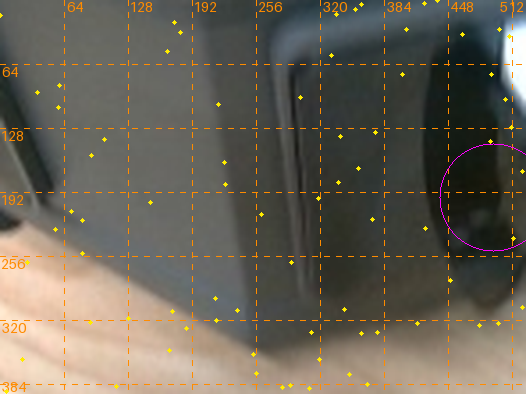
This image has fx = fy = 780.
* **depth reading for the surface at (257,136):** 5.0 inches
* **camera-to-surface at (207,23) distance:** 4.3 inches
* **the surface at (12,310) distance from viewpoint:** 8.3 inches
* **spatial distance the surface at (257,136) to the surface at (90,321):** 4.0 inches
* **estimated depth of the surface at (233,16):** 4.2 inches
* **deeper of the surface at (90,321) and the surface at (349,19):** the surface at (90,321)
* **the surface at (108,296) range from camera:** 8.3 inches
